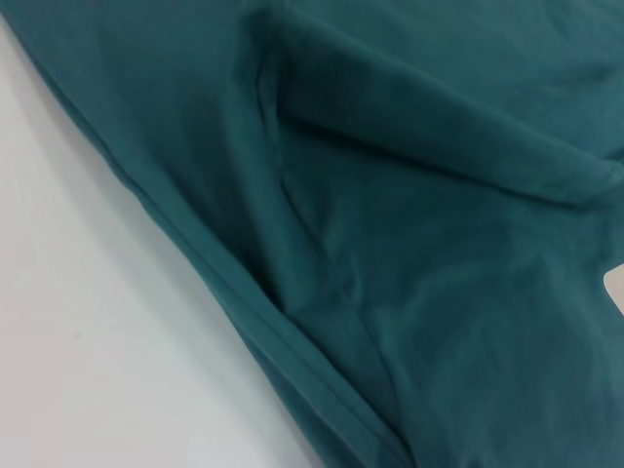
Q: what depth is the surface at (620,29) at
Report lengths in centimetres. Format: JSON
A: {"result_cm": 37.5}
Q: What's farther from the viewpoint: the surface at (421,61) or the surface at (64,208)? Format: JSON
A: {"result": "surface at (421,61)"}
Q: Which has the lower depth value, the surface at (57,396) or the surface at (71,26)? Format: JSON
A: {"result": "surface at (57,396)"}
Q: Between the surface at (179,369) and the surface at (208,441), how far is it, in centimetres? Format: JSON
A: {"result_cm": 2.7}
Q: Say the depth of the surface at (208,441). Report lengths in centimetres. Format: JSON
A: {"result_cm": 20.5}
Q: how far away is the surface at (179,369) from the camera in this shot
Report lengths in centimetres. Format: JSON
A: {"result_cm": 21.2}
